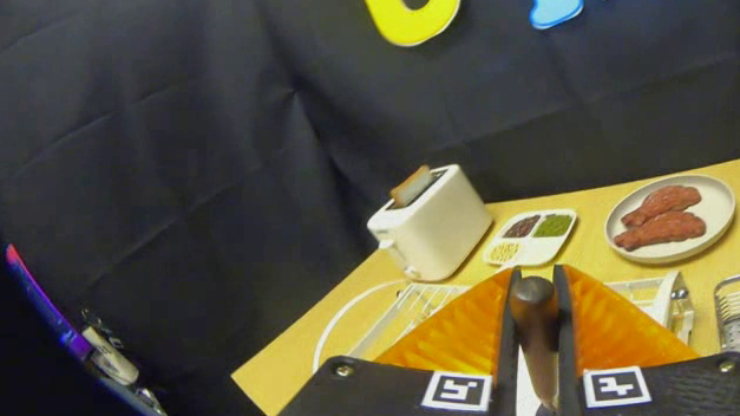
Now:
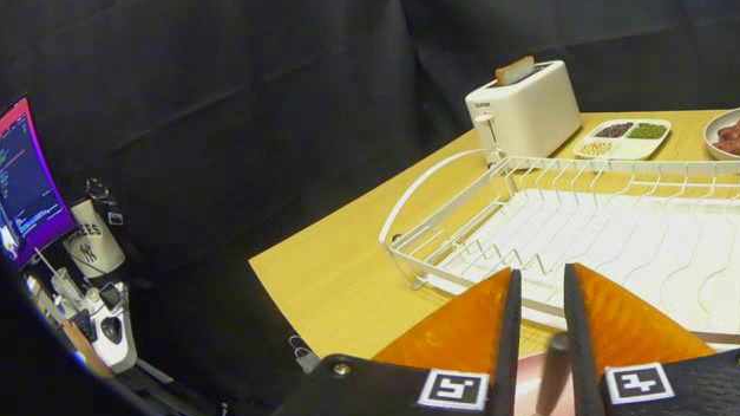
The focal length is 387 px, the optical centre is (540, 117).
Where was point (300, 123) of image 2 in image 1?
[237, 245]
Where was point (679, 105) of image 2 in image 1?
[587, 183]
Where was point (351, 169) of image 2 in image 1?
[296, 280]
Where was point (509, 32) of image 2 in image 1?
[407, 134]
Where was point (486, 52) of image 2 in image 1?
[393, 155]
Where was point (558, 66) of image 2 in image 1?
[454, 172]
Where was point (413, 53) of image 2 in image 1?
[326, 156]
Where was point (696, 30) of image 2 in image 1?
[588, 104]
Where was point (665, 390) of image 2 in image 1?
on the gripper
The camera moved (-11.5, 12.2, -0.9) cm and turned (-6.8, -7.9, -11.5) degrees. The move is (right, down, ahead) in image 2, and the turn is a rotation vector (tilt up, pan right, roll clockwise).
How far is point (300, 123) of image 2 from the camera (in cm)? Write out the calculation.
Same point in image 1: (237, 245)
Lens distortion: too large to triangulate
Estimated depth ≈ 92.0 cm
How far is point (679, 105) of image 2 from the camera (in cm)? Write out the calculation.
Same point in image 1: (587, 183)
Lens distortion: too large to triangulate
Estimated depth ≈ 82.4 cm
